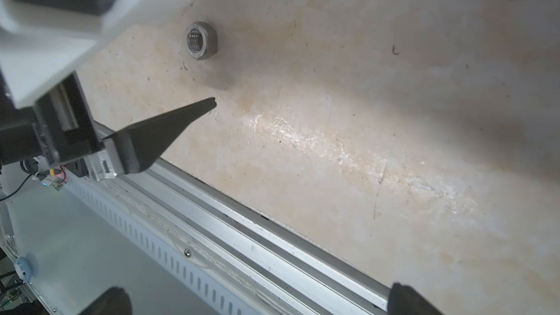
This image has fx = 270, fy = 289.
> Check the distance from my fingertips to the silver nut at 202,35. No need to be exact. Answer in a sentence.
The gap between the jaw tips and the silver nut at 202,35 is about 18 cm.
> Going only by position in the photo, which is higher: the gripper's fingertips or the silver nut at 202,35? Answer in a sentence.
In the photo, the silver nut at 202,35 appears higher than the gripper's fingertips.
